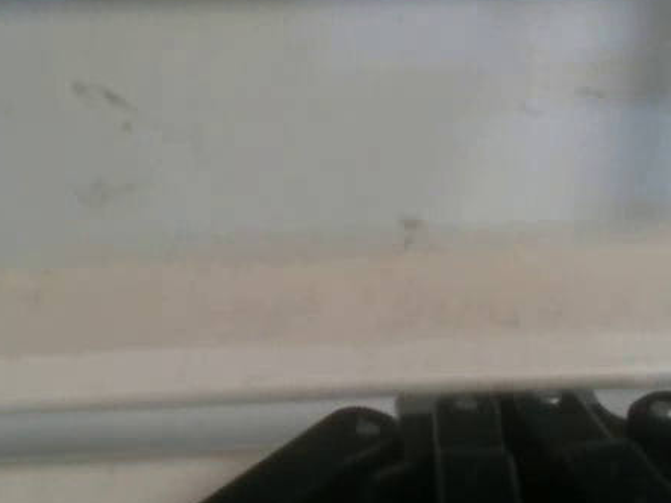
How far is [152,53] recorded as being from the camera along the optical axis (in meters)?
0.329

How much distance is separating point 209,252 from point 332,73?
7.9cm

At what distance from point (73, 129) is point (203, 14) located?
6.4cm

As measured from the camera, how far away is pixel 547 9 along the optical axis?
1.109 feet

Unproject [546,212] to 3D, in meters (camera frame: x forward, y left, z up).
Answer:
(0.321, -0.073, 0.014)

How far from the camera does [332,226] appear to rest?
1.042 ft

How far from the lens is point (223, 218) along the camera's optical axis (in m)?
0.317

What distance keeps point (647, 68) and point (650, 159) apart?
0.034 m

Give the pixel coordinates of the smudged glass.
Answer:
(277, 114)

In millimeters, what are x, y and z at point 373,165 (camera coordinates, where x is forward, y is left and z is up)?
(322, -13, 30)

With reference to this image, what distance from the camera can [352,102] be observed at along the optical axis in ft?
1.074

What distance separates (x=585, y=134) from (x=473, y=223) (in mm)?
52

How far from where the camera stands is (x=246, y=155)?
32.2 centimetres

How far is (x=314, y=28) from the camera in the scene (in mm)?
333

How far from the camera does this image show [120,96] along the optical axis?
32.5 centimetres
